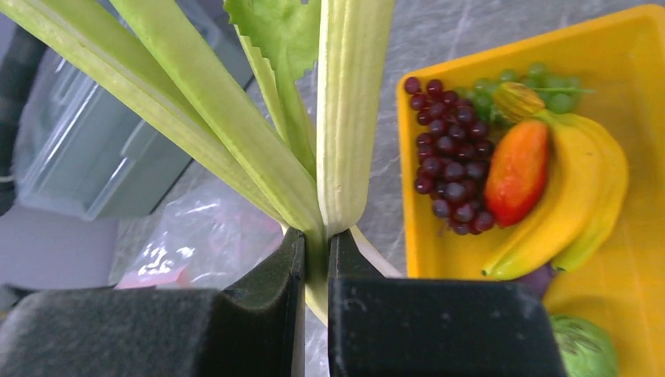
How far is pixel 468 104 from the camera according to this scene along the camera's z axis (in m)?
0.37

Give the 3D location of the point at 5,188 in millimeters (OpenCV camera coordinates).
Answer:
(-554, 3, 561)

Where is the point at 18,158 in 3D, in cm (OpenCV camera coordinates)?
(-53.2, -4.8, 55.9)

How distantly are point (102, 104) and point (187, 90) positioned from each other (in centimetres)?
52.2

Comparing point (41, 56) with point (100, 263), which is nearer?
point (41, 56)

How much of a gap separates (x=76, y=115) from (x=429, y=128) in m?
0.51

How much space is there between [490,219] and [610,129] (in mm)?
151

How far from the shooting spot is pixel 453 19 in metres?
0.45

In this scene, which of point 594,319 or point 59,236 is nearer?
point 594,319

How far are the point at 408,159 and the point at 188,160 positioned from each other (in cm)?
47.1

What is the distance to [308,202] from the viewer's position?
121 mm

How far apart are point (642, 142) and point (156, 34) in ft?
1.35

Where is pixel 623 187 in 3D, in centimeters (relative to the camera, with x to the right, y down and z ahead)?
(25.2, 0.0, 29.8)

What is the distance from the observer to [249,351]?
4.2 centimetres

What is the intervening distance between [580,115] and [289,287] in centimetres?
39.2

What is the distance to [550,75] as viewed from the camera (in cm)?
34.7

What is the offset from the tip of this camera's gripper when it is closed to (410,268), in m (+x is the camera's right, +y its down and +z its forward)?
(0.081, 0.067, 0.209)

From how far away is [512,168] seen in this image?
32.4 centimetres

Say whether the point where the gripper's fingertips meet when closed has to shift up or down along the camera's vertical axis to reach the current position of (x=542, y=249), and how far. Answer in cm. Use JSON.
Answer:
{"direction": "down", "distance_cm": 3.4}

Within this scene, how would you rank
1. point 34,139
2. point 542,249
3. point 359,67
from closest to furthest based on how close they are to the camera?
point 359,67 < point 542,249 < point 34,139

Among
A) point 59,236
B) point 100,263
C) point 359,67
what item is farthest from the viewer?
point 100,263

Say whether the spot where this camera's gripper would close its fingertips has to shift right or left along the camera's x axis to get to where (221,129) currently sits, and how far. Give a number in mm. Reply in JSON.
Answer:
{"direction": "left", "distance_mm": 31}

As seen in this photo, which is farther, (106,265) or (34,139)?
(106,265)

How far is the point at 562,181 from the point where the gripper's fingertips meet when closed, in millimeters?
257

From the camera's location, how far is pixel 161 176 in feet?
2.13

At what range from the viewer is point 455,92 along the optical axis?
0.39 meters

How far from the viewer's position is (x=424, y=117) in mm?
400
